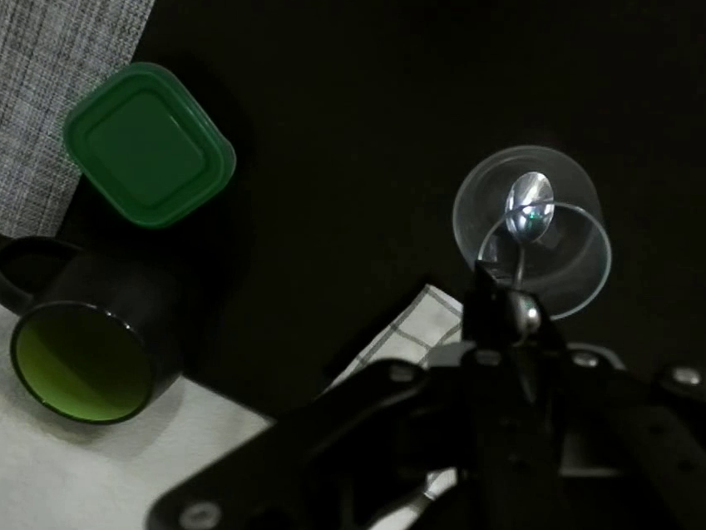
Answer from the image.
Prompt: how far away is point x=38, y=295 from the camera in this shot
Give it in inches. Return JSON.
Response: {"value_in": 14.7}

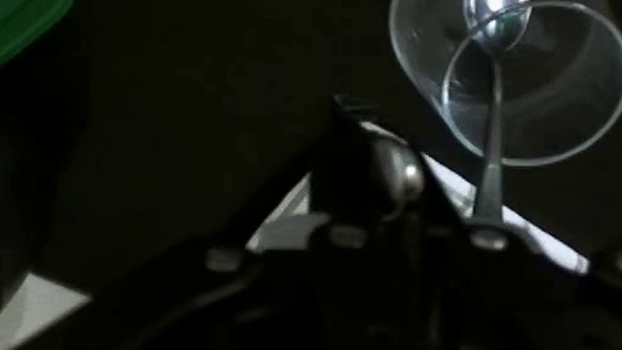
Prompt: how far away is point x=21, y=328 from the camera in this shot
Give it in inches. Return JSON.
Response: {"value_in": 18.8}

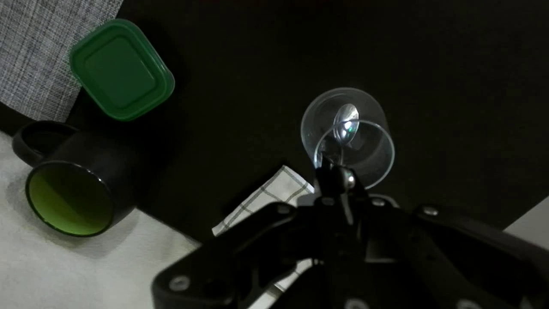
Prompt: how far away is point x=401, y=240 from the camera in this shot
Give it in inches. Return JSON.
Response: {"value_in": 3.8}

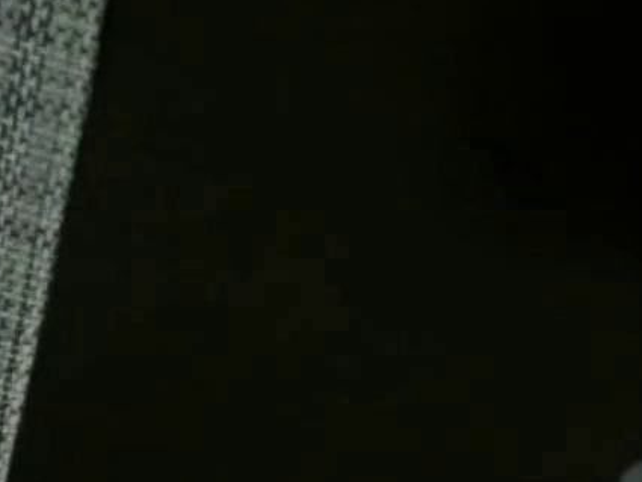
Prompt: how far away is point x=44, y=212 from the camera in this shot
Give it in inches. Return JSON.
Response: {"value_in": 8.7}

